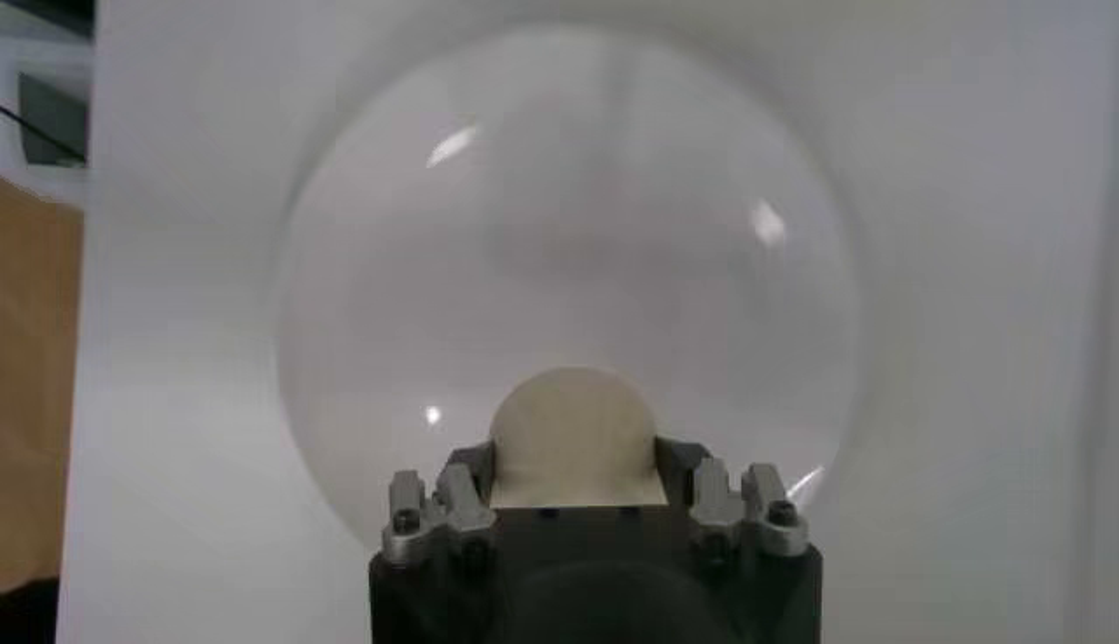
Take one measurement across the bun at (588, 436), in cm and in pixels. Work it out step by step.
Real size ≈ 6.5 cm
Opposite edges: (492, 438), (655, 436)
Size in the image = √((655 − 492)² + (438 − 436)²) = 163 px
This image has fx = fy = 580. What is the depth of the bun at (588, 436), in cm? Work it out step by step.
Distance = focal length × real size / size in the image = 580 × 6.5 / 163 = 23.1 cm
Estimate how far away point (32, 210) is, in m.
1.037
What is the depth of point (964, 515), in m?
0.350
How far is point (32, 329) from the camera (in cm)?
105.0
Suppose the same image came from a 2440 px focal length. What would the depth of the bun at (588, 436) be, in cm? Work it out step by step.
Distance = focal length × real size / size in the image = 2440 × 6.5 / 163 = 97.3 cm
